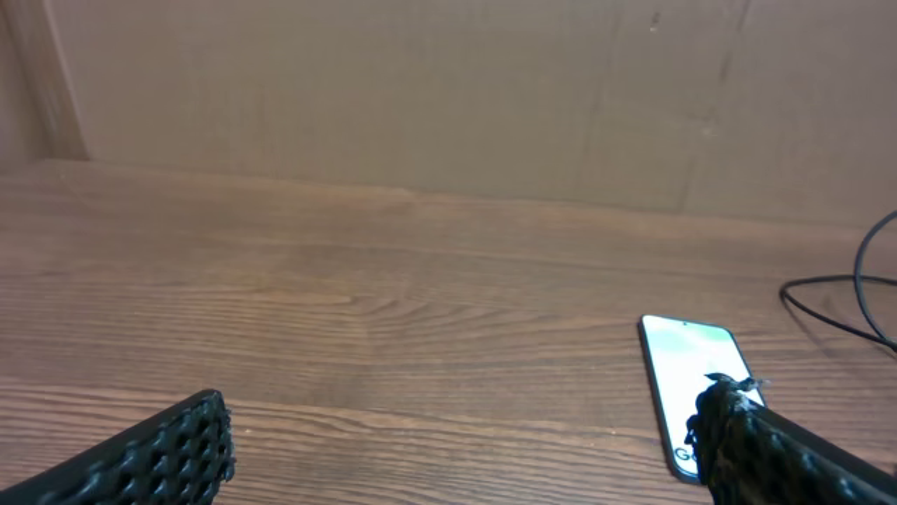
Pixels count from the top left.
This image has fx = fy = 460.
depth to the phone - 36.6 cm.
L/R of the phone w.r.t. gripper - Right.
